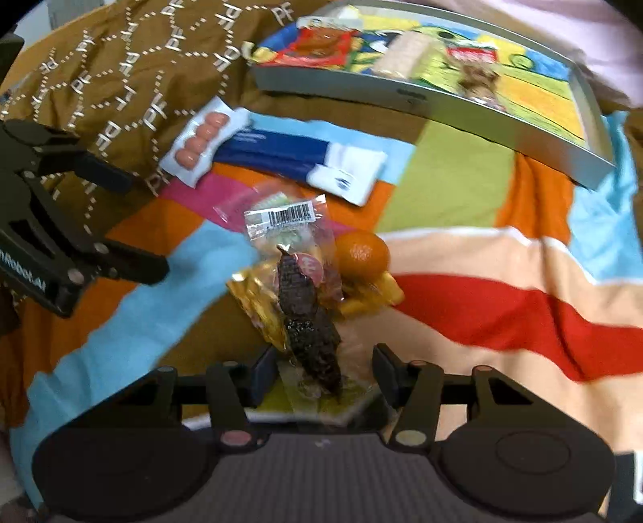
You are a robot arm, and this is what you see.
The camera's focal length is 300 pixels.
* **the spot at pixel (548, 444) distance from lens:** 43 mm
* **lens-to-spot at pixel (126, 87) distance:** 238 mm
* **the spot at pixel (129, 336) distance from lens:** 160 mm
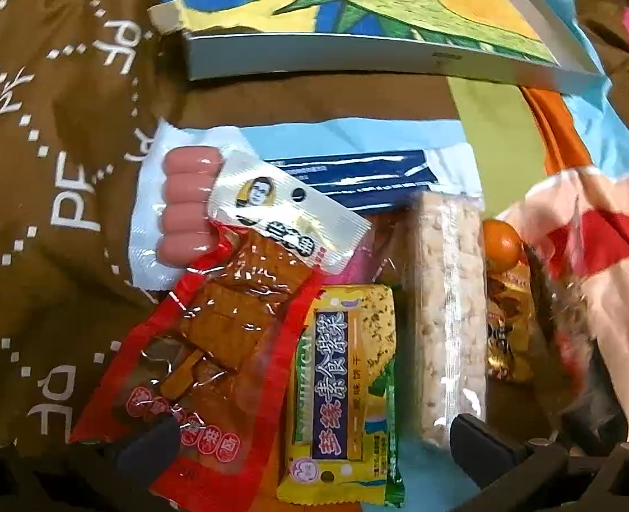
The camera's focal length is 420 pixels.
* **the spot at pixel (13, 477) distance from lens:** 61 mm
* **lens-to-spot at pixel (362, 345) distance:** 188 mm
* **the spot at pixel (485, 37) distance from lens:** 315 mm
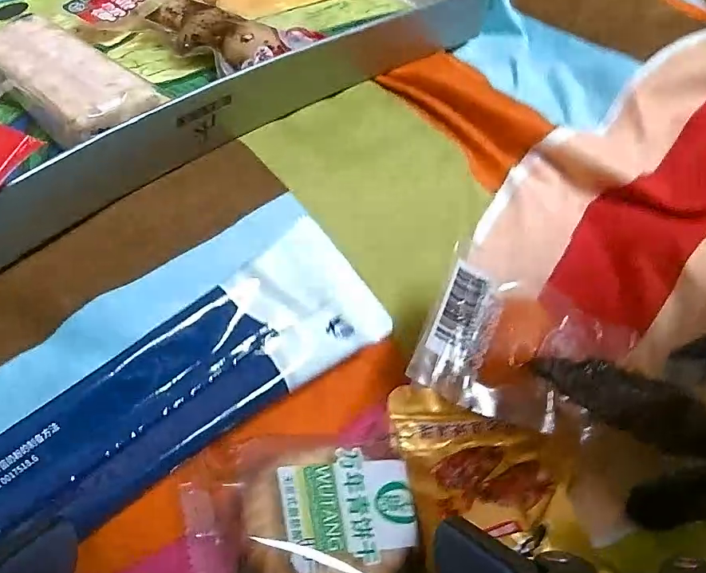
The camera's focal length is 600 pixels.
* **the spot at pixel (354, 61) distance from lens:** 250 mm
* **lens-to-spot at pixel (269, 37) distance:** 244 mm
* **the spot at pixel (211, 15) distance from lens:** 253 mm
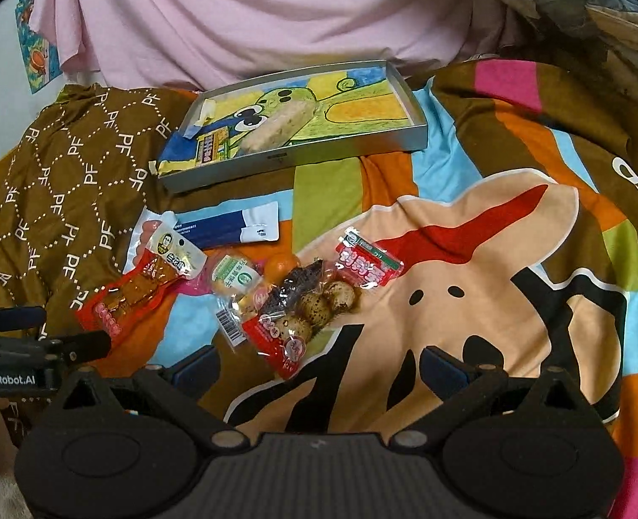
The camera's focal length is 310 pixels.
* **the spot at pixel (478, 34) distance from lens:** 402 mm
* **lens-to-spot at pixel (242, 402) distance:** 212 mm
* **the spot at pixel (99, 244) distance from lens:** 321 mm
